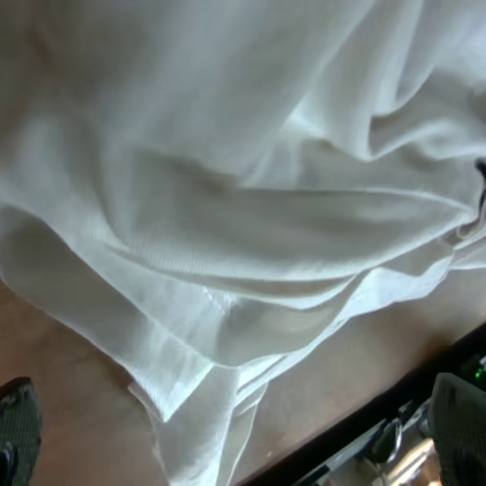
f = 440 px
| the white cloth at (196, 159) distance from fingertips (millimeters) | 52 |
